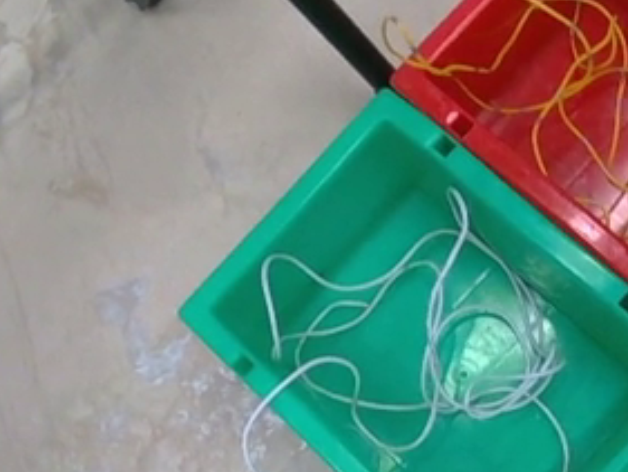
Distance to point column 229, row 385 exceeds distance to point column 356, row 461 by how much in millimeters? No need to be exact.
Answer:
Estimated 100mm.
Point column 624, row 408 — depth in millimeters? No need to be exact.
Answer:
It's about 358mm away.
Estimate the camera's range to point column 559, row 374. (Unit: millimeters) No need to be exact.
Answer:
The camera is 370mm from point column 559, row 374.
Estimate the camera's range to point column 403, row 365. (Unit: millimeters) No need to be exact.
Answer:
Point column 403, row 365 sits about 386mm away.
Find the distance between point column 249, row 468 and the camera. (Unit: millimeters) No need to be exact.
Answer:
Roughly 395mm.
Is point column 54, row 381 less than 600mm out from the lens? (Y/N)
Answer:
Y
